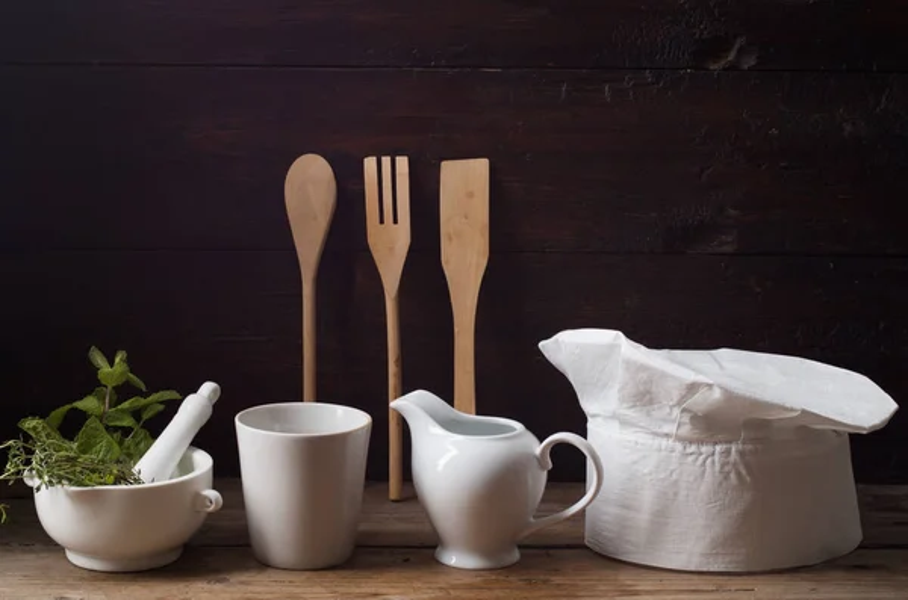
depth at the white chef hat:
129 cm
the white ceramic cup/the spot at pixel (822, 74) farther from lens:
The spot at pixel (822, 74)
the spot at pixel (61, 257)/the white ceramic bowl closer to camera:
The white ceramic bowl
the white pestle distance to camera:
135 cm
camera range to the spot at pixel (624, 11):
153 cm
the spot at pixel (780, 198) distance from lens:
155 cm
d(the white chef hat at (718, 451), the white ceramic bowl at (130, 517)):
44 cm
